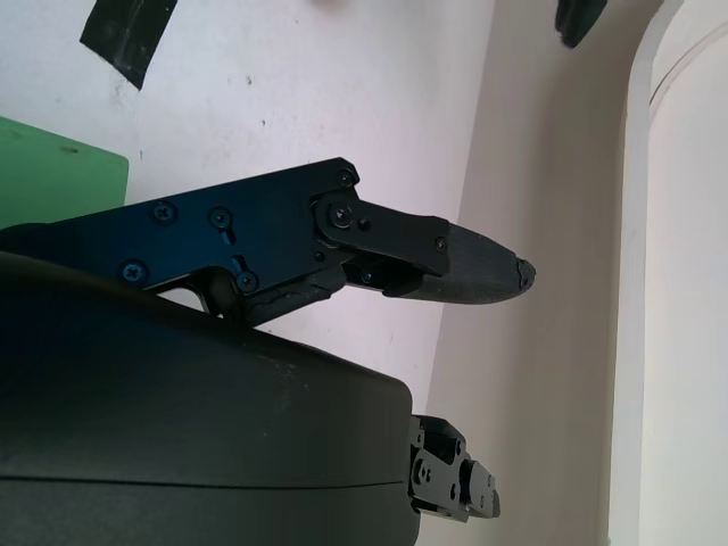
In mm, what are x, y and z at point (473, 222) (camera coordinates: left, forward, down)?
(-206, 923, -106)

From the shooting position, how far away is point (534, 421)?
77.6cm

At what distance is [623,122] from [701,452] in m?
0.55

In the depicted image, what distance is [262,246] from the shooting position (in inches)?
3.27

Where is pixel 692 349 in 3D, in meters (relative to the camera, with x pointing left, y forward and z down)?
(-0.530, 0.737, 0.126)

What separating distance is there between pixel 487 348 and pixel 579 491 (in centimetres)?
27.2

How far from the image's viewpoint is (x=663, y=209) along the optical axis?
0.83 meters

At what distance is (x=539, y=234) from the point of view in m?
0.89

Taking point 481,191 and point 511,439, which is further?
point 481,191

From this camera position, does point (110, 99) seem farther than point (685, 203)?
No

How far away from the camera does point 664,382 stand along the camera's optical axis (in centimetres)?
73.2

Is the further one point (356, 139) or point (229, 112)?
point (356, 139)

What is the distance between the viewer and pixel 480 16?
0.79 meters

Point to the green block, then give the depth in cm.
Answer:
[50,172], 12.7 cm

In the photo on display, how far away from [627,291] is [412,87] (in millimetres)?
439

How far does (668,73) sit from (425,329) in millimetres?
762

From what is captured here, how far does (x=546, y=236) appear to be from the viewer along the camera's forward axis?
88.8cm

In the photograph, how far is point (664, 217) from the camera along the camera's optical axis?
82.4cm
